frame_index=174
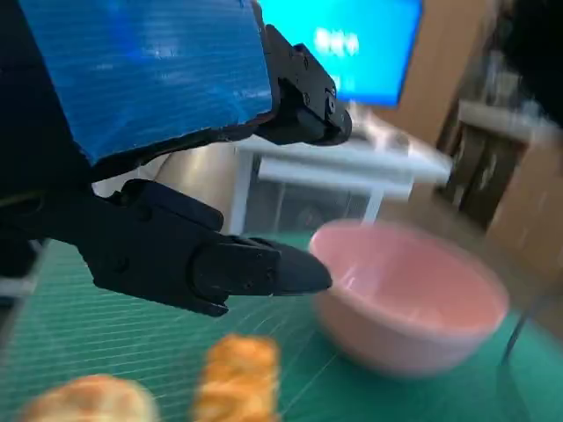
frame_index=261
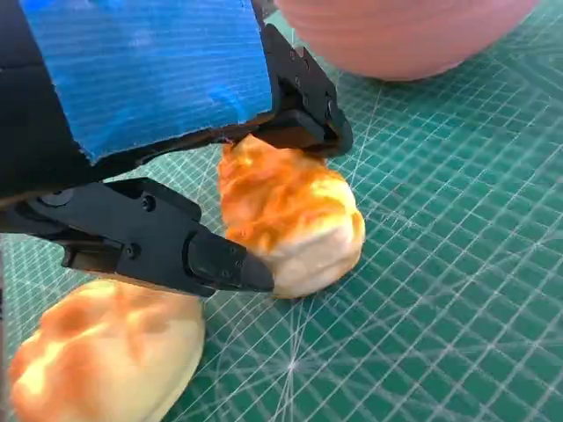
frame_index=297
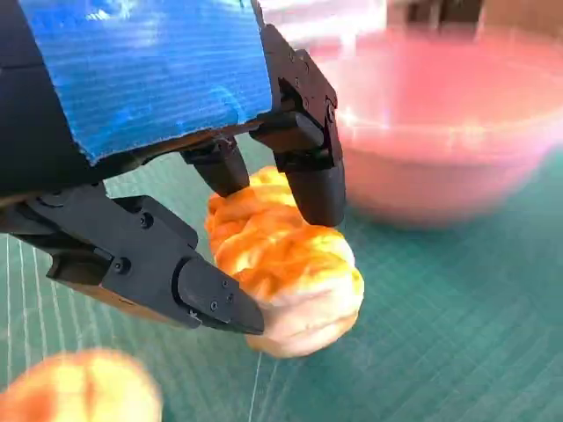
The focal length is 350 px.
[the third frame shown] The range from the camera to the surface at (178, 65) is 58 mm.
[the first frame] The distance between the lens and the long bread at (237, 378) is 263 mm.
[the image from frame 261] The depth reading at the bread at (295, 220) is 138 mm.
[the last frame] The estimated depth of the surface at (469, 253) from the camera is 253 mm.
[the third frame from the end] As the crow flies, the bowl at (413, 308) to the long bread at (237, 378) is 242 mm.
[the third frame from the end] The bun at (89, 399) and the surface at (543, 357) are 505 mm apart.
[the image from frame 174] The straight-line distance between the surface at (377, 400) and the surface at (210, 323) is 180 mm.
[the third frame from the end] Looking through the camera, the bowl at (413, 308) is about 409 mm away.
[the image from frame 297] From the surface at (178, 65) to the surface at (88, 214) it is 36 mm.
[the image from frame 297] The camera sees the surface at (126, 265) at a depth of 79 mm.
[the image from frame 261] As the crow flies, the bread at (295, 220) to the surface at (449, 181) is 90 mm.
